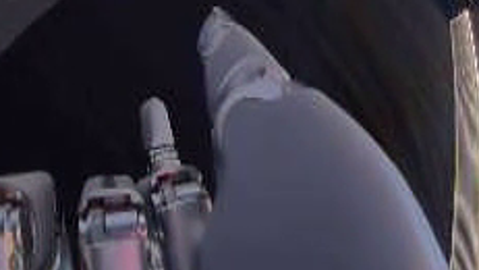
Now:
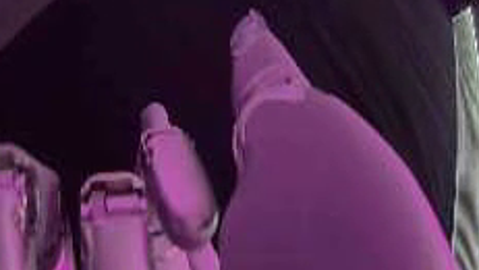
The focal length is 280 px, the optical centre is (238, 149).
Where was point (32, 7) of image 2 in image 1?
[27, 15]
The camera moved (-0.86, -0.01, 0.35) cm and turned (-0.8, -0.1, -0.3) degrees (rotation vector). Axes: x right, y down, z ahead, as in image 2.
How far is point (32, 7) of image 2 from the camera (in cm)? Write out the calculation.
Match in image 1: (27, 15)
Lens distortion: too large to triangulate
Depth by eye ≈ 24.9 cm
